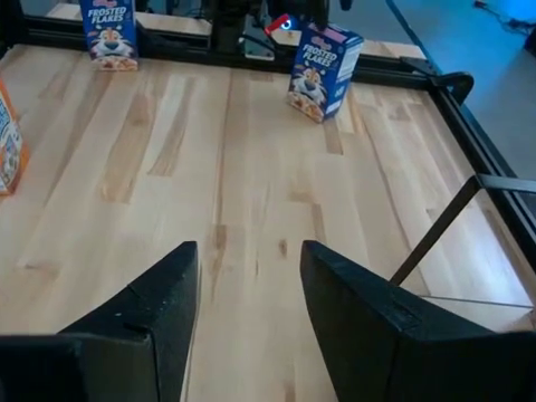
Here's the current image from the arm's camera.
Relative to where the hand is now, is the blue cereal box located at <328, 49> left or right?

For the blue cereal box located at <328, 49>, it's right.

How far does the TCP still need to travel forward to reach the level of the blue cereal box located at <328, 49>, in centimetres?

Something like 42.2 centimetres.

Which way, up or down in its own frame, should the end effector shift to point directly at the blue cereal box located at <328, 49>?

In the gripper frame, the vertical direction toward the blue cereal box located at <328, 49> is up.

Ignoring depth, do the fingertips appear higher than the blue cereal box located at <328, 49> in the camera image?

No.

